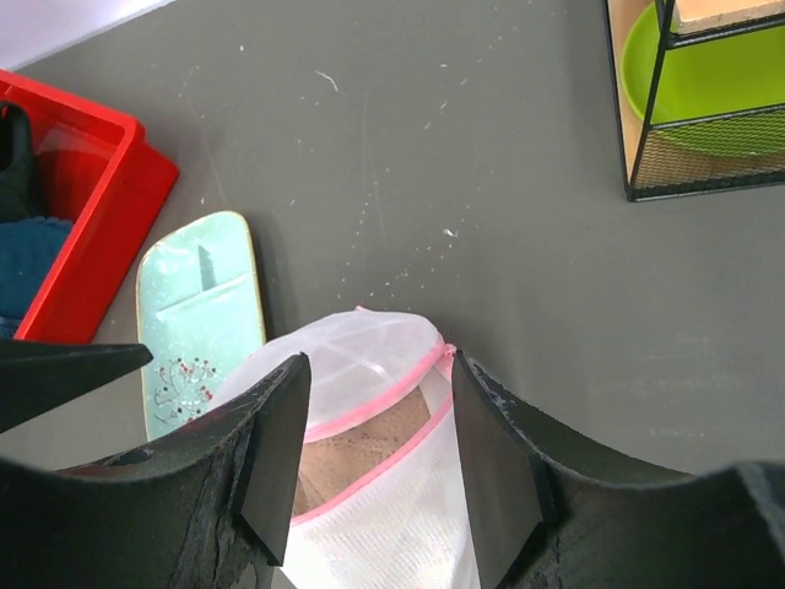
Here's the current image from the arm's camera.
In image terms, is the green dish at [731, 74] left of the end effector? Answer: no
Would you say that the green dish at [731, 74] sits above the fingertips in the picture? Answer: yes
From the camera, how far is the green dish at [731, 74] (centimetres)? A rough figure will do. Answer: 32 cm
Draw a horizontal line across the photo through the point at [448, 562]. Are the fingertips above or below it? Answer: above
